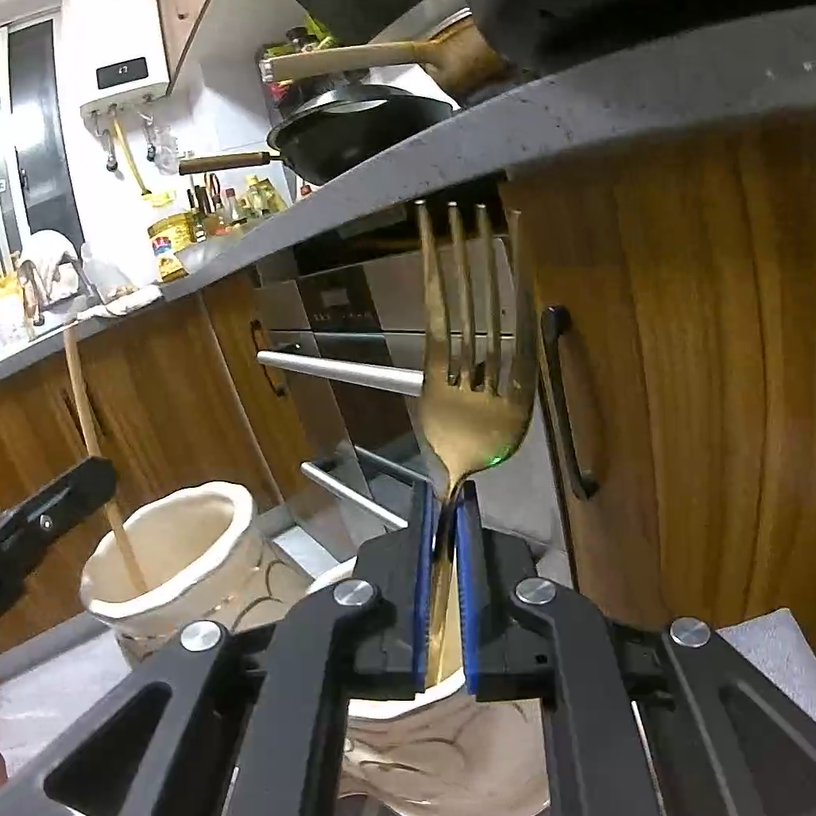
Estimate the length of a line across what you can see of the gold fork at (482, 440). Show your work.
Real span ≈ 2.7 cm
Opposite edges: (427, 440), (522, 440)
Apparent span = 522 - 427 = 95 px
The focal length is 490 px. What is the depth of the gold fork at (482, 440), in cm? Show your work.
Depth = focal length × real span / apparent span = 490 × 2.7 / 95 = 13.9 cm
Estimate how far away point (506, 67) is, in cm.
47.2
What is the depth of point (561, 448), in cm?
37.1
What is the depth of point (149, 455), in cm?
109.3
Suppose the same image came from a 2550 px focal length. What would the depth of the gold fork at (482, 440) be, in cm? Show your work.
Depth = focal length × real span / apparent span = 2550 × 2.7 / 95 = 72.5 cm
